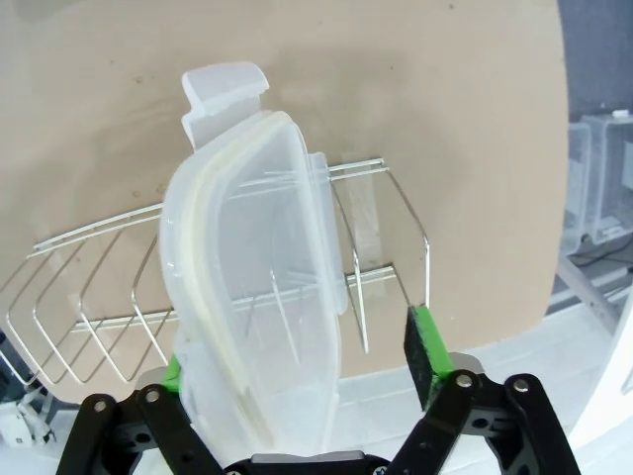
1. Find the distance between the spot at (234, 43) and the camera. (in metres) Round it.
0.20 metres
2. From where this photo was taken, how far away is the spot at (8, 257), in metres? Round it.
0.25 metres
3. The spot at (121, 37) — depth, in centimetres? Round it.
18 centimetres
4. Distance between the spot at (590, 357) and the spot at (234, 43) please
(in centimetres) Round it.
175 centimetres
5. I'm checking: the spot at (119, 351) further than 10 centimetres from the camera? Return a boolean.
true
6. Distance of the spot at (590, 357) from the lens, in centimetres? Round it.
122 centimetres
